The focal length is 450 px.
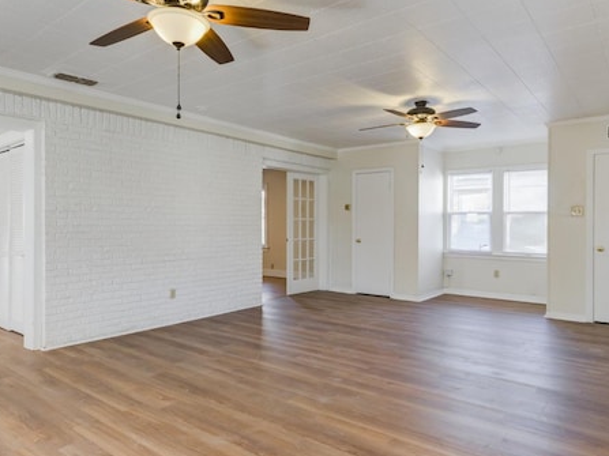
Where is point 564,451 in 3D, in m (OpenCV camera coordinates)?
(1.44, 1.24, 2.49)

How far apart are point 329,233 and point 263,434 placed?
5.85m

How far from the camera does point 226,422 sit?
9.18ft

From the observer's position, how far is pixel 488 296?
25.1 ft

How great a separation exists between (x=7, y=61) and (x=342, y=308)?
4890 millimetres

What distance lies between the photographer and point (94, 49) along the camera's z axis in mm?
3498

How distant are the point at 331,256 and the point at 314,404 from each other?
17.4 ft

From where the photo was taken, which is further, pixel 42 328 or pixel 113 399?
pixel 42 328

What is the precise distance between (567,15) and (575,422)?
261cm

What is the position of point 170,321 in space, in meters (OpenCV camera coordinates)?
(-1.63, 1.15, 5.41)

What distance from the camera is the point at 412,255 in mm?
7279

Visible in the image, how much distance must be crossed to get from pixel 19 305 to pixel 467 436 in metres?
4.70

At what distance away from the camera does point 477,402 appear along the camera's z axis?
3147 millimetres

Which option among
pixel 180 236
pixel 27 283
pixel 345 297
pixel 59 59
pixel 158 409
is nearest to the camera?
pixel 158 409

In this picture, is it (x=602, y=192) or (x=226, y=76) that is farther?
(x=602, y=192)

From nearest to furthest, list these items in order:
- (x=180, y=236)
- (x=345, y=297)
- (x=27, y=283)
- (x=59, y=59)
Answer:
(x=59, y=59)
(x=27, y=283)
(x=180, y=236)
(x=345, y=297)

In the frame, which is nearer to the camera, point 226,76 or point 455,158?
point 226,76

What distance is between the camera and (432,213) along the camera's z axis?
25.4 feet

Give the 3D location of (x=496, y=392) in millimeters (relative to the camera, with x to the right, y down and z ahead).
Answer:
(1417, 1220, 3329)

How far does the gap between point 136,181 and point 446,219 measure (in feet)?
17.9

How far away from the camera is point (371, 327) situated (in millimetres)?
5387

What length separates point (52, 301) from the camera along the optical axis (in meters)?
4.34

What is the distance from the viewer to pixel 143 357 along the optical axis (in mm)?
4129
